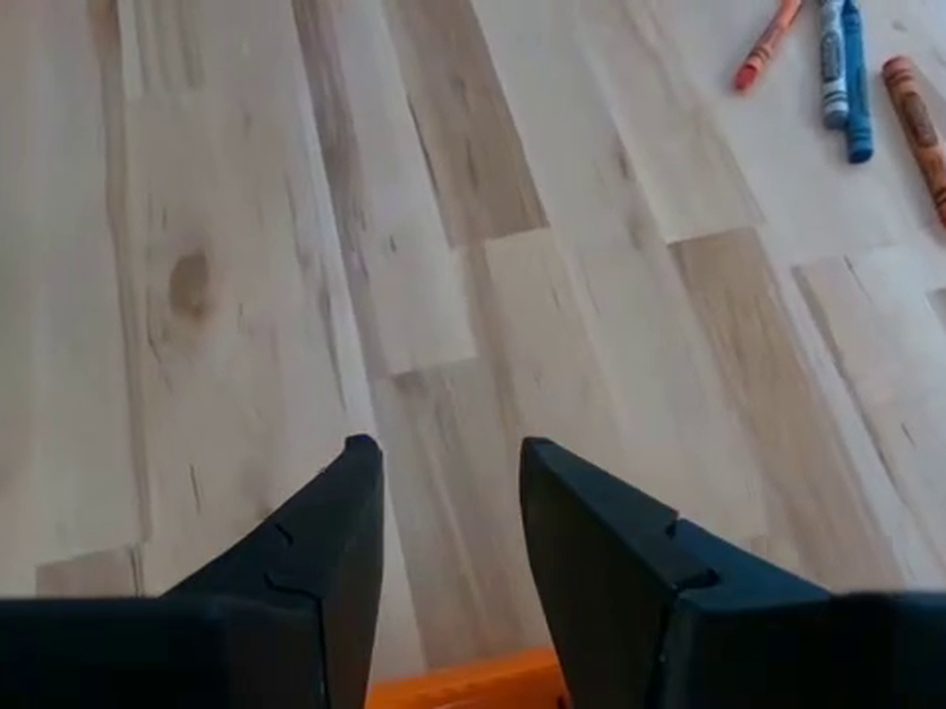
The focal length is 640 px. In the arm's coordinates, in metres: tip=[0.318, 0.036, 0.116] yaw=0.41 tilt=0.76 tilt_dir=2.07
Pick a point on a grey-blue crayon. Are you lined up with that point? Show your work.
Grey-blue crayon: at (836, 125)
Going straight down, the gripper lands at: (460, 543)
Gap right in the picture: about 0.171 m
Gap up in the picture: about 0.174 m
Picture right, in the arm's axes = (cos(yaw), sin(yaw)) = (cos(0.41), sin(0.41)) = (0.917, 0.399)
Picture up, in the arm's axes = (-sin(yaw), cos(yaw)) = (-0.399, 0.917)
Move = gap right * picture right + gap up * picture up = 0.171 * (0.917, 0.399) + 0.174 * (-0.399, 0.917) = (0.087, 0.228) m
Goal = tip + move = (0.318, 0.036) + (0.087, 0.228) = (0.405, 0.264) m
Length of the move = sqrt(0.087^2 + 0.228^2) = 0.244 m
Lined up (within 0.02 m)? 0.244 >= 0.02, so no
